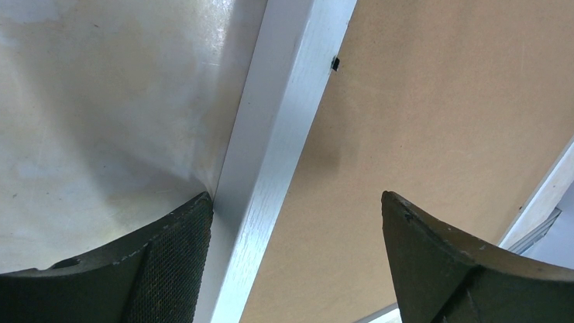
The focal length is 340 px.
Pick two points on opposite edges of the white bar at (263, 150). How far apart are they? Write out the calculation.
Actual size ≈ 2.9 cm
Edge pixels: (231, 139), (296, 162)
Size in pixels = √((296 − 231)² + (162 − 139)²) = 69 px
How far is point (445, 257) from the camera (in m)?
0.085
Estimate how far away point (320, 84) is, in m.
0.120
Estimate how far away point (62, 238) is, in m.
0.122
